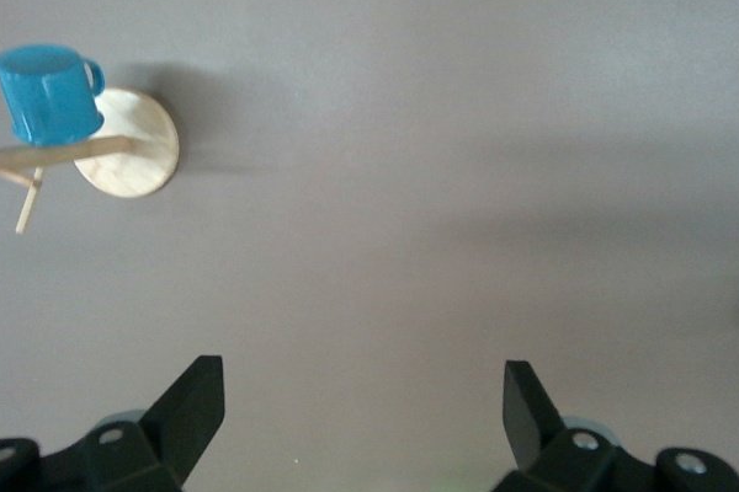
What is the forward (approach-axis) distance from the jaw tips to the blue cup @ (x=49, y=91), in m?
It's 0.259 metres.
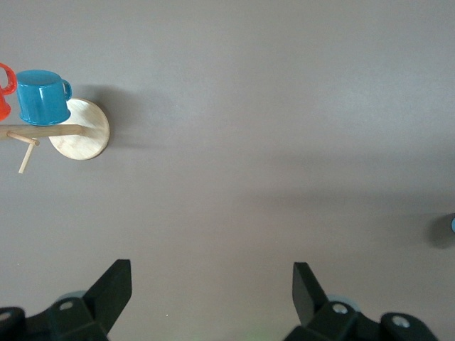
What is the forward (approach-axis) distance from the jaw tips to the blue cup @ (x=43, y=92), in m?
It's 0.278 metres.
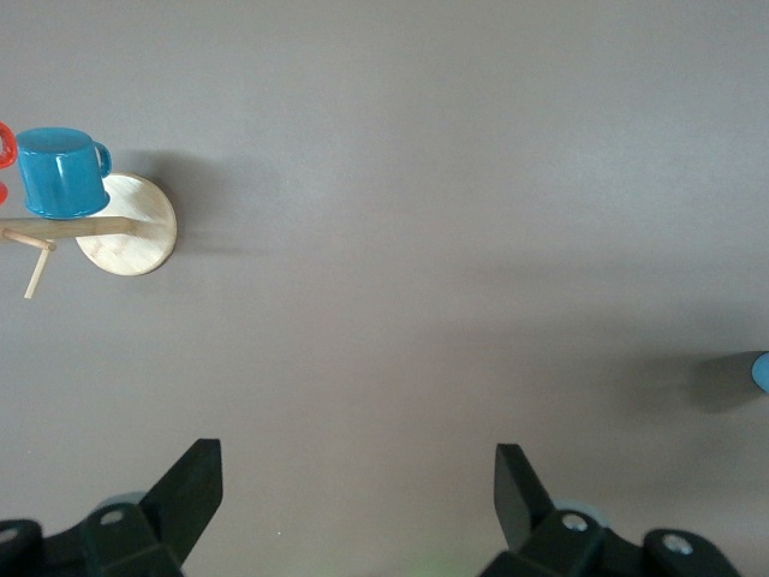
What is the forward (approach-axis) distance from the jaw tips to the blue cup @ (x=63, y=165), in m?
It's 0.287 metres.
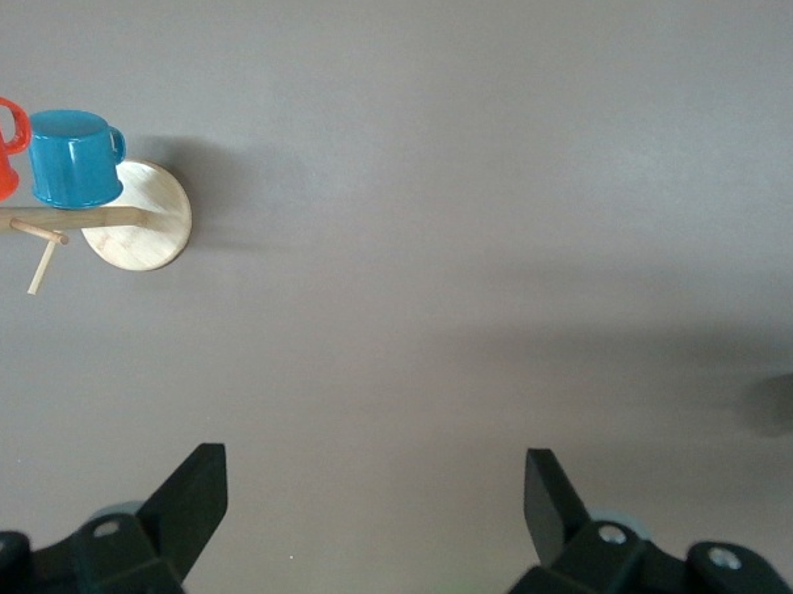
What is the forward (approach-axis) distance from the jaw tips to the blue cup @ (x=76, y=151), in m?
It's 0.291 metres.
